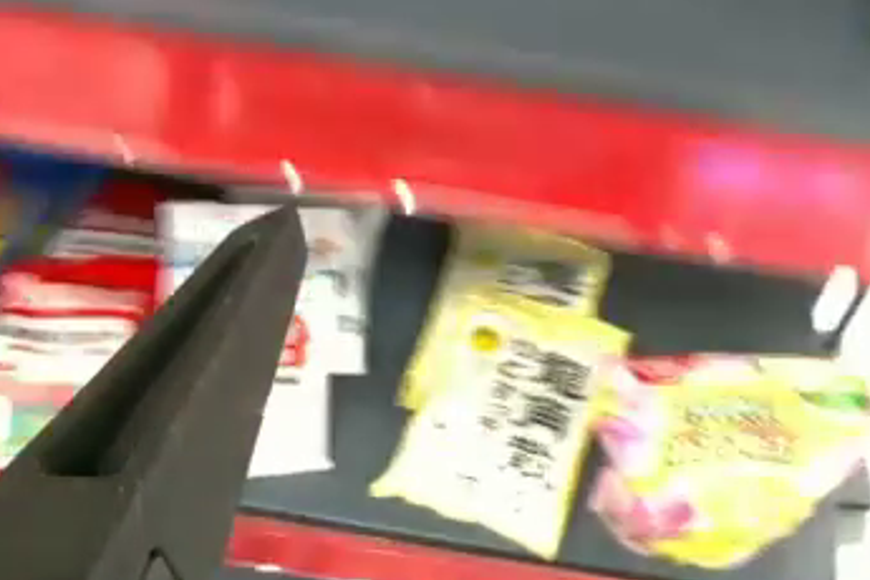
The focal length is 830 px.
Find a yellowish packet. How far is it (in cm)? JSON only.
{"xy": [487, 462], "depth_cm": 59.7}
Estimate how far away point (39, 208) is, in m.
0.693
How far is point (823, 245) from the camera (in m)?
0.257
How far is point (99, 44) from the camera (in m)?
0.242
